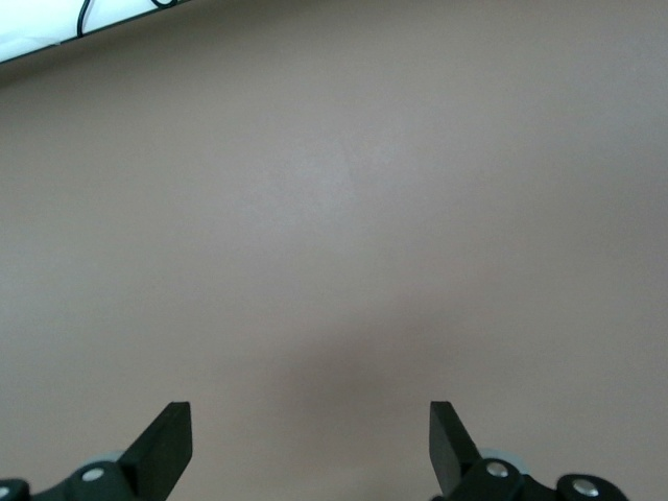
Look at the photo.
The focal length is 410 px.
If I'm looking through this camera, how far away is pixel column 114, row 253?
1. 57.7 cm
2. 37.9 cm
1. 57.7 cm

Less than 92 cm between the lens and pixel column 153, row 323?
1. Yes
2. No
1. Yes

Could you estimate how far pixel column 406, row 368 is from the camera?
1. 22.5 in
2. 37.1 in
1. 22.5 in

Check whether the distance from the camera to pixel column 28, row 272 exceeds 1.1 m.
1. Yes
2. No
2. No

